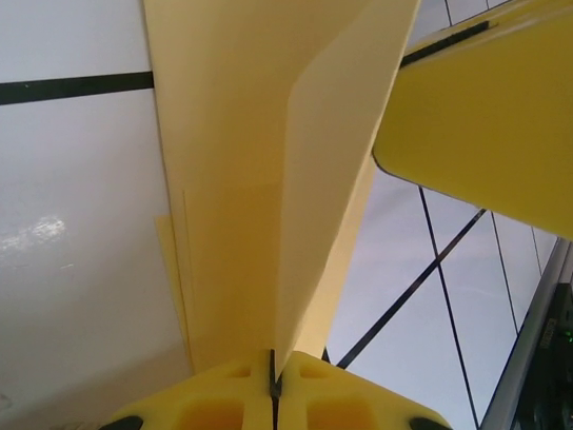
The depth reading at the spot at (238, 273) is 109 millimetres.
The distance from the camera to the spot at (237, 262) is 110 millimetres.
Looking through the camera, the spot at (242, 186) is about 113 millimetres away.
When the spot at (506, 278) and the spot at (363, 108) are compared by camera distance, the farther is the spot at (506, 278).
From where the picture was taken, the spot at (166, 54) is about 101 millimetres away.
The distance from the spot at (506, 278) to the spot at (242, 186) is 250 millimetres.
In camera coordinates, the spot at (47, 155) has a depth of 79 millimetres.
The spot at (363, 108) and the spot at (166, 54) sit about 53 millimetres from each other.
